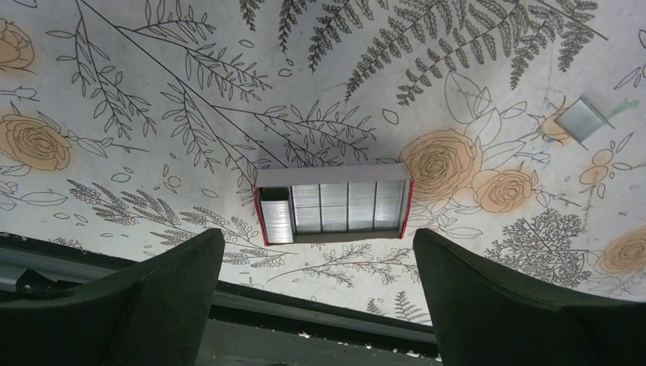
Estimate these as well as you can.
**Distance from the jaw tips to the small red-and-white cardboard box seen at column 274, row 178 along the approach axis, in mm? Just the number.**
14

**The small red-and-white cardboard box seen at column 274, row 178: left or right of the hand?**
left

